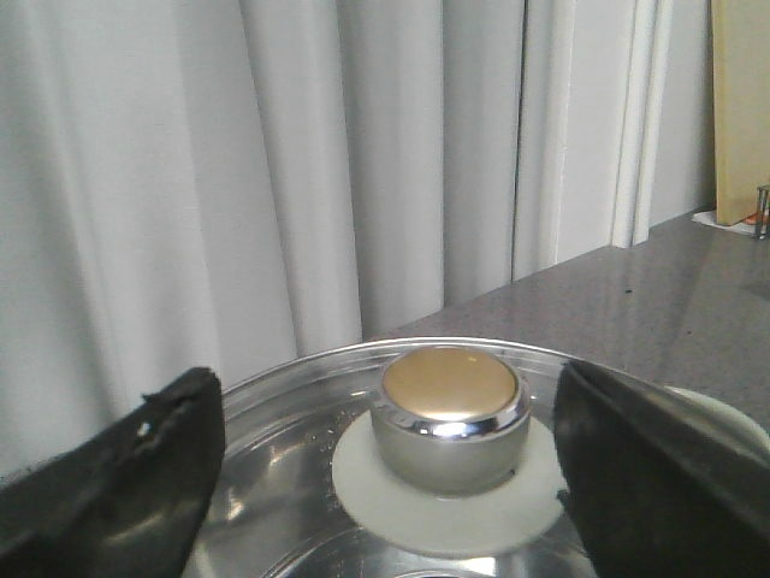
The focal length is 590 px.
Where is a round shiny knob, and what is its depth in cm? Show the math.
Position in the image: (450, 406)
Opposite edges: (372, 420), (527, 420)
Apparent span = 527 - 372 = 155 px
Physical span ≈ 4.2 cm
Depth = focal length · physical span / apparent span = 590 · 4.2 / 155 = 16.0 cm
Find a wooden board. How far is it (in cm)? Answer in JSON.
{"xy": [741, 21], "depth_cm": 83.5}
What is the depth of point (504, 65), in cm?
63.5
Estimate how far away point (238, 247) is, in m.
0.478
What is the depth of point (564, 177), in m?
0.724
